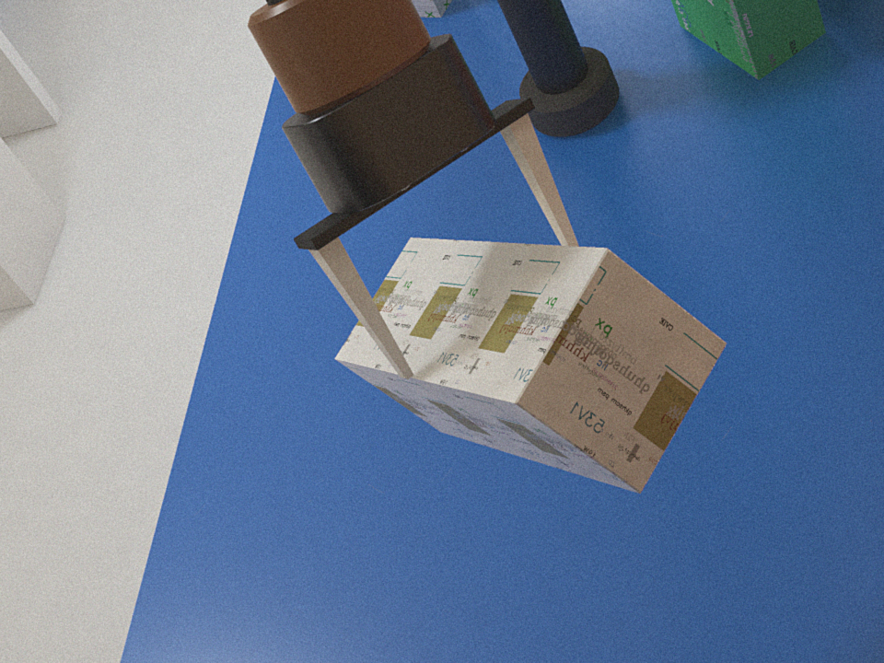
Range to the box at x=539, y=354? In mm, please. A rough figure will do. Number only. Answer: 666
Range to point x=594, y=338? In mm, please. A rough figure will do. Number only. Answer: 672
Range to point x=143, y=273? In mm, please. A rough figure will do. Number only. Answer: 2743
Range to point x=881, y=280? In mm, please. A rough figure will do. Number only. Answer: 1068
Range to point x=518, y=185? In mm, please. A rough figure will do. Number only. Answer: 1271
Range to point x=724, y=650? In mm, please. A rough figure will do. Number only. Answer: 936
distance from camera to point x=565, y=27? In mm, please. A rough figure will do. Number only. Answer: 1235
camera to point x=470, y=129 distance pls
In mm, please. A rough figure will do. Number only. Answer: 721
